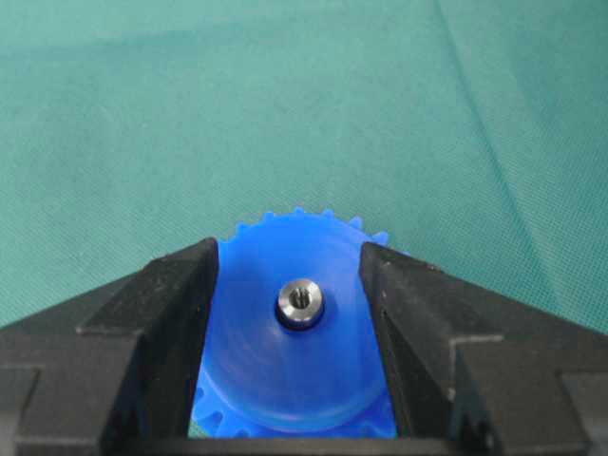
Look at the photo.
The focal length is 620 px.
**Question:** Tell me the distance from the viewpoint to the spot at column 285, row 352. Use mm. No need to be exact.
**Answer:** 162

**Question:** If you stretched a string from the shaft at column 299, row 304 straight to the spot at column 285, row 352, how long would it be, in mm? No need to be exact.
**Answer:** 13

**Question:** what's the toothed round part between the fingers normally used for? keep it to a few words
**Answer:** passing on turning motion

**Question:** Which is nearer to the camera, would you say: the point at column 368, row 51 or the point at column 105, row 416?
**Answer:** point at column 105, row 416

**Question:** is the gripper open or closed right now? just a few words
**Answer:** it's open

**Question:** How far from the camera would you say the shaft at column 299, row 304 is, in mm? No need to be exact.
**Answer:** 165

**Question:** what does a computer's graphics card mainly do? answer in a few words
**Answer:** renders images for the screen

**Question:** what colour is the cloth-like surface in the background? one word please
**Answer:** green

